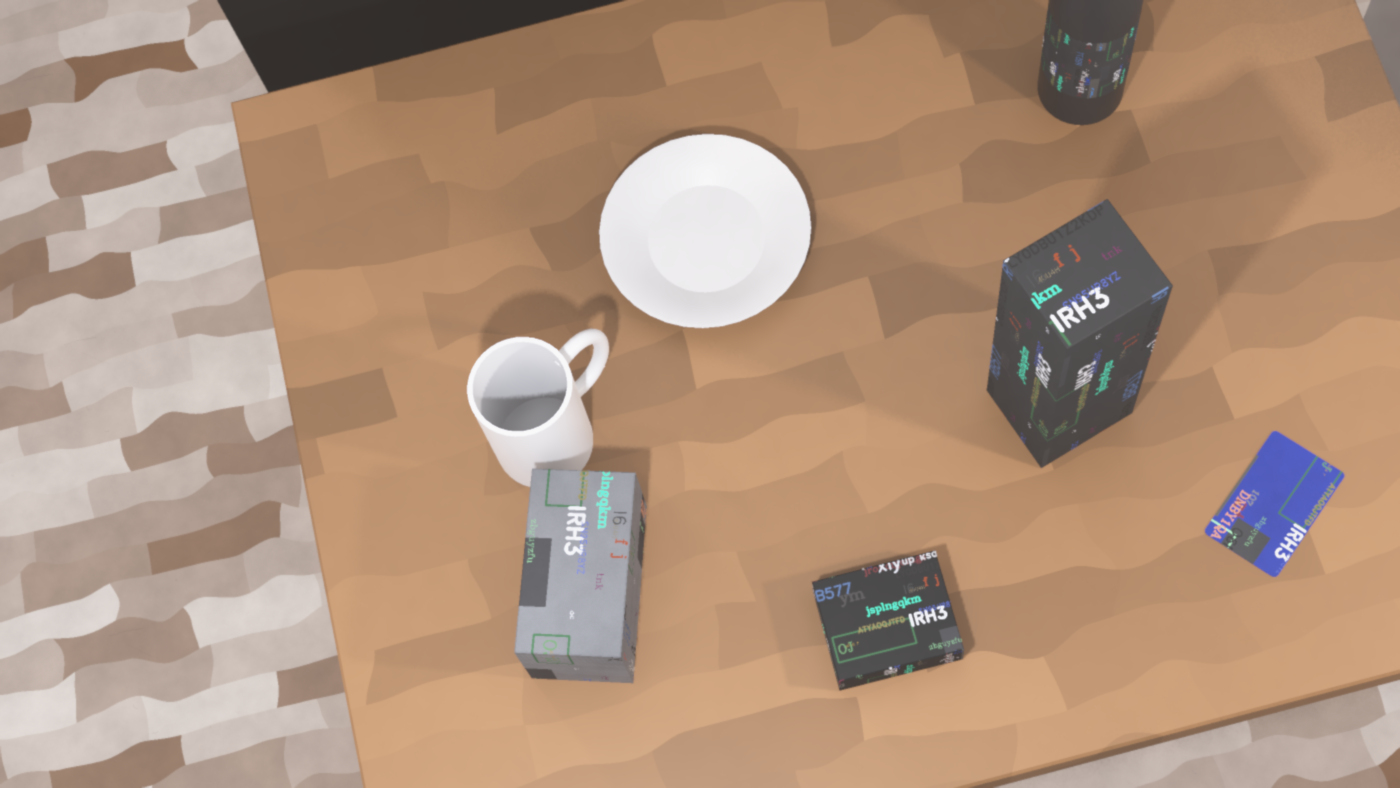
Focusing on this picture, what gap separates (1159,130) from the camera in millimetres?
1512

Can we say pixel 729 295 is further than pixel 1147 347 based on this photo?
Yes

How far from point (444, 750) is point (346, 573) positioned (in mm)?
138

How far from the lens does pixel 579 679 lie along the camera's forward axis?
4.611 ft

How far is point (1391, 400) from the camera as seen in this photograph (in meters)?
1.432

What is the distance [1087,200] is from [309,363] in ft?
1.793

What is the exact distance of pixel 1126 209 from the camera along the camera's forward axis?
58.82 inches

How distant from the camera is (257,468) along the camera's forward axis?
88.37 inches

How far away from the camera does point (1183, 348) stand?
4.777 ft

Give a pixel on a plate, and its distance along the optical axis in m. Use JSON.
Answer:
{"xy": [705, 231], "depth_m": 1.509}

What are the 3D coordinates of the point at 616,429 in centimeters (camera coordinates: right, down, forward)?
(-5.6, 2.4, 146.8)

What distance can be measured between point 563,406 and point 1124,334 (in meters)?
0.347

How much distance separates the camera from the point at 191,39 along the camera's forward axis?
7.963ft

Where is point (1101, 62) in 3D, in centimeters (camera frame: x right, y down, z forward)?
(26.4, -21.8, 143.5)

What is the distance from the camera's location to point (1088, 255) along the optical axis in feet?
4.101

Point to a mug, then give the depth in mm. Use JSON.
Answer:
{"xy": [533, 396], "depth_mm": 1471}

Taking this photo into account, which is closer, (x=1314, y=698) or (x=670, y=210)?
(x=1314, y=698)

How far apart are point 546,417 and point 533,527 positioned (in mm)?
120

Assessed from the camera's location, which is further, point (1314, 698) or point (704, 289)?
point (704, 289)
